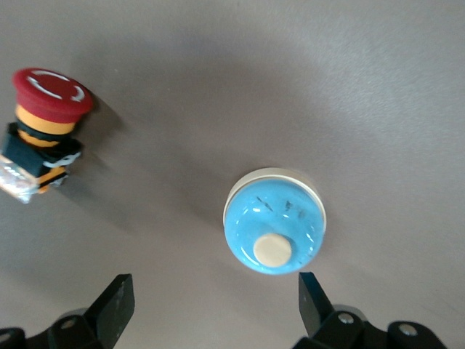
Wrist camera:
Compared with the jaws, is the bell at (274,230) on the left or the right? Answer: Right, I think.
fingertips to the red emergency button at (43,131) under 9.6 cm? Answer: No.
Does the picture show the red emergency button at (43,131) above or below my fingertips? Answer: The red emergency button at (43,131) appears above the fingertips in the picture.
